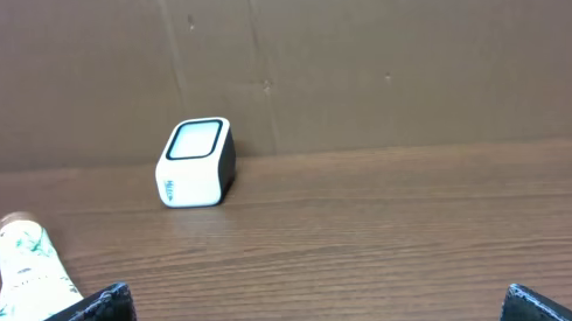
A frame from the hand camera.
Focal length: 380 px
Weighing point (104, 137) against point (448, 8) for camera distance, the nearer is point (448, 8).
The distance from the camera to point (43, 237) is 18.2 inches.
The distance between the lens and point (541, 220) is 14.9 inches.
The depth gap between point (187, 145) and the farther point (265, 109) is 3.3 inches.
In the real scene, point (448, 8) and point (541, 220) are separated by 12.0 inches, point to point.
The actual distance between point (320, 166) and point (104, 137) is close to 16.2 inches.
